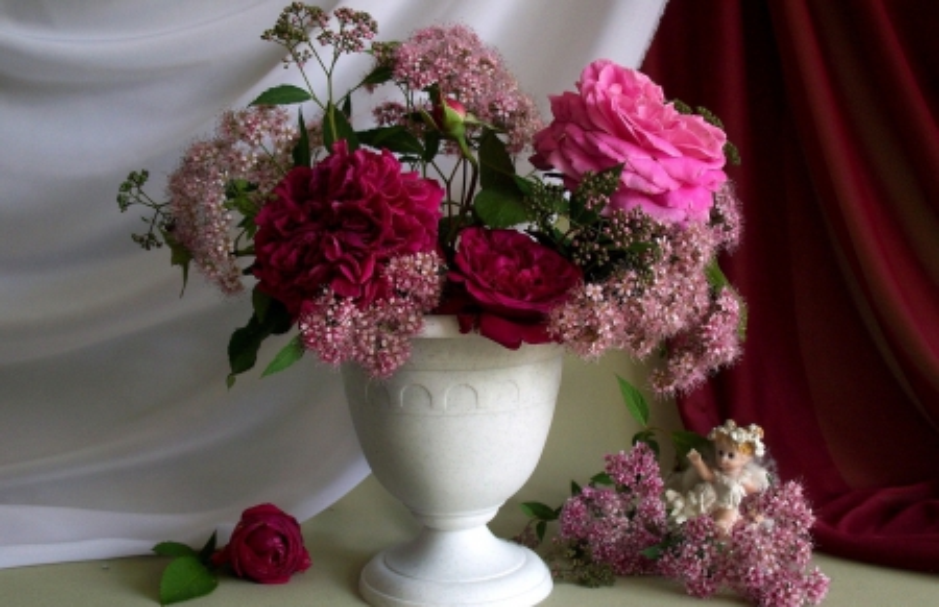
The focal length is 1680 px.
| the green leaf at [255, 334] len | 2 inches |
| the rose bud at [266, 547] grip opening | 2 inches |
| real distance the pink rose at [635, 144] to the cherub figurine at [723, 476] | 8 inches |
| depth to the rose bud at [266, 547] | 35 inches |
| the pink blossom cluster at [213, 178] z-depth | 32 inches |
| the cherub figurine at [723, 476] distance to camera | 36 inches |
